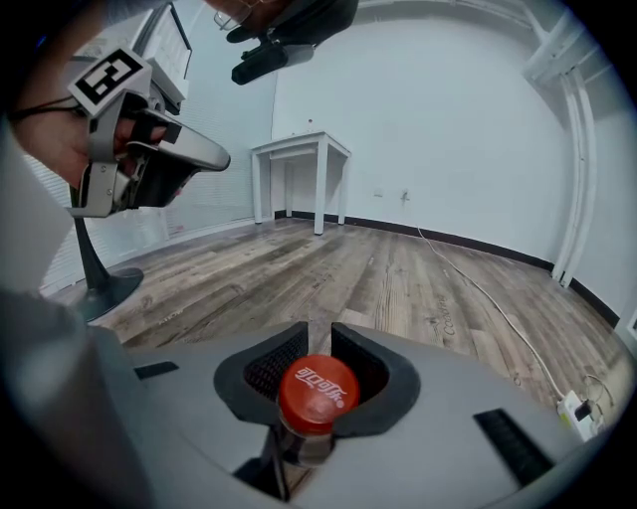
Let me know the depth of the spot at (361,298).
Approx. 465 millimetres

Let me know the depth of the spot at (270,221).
Approx. 1608 millimetres

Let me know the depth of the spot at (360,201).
Approx. 1464 millimetres

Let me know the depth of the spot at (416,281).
Approx. 567 millimetres

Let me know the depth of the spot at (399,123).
Approx. 1045 millimetres

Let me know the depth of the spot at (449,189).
Approx. 1033 millimetres

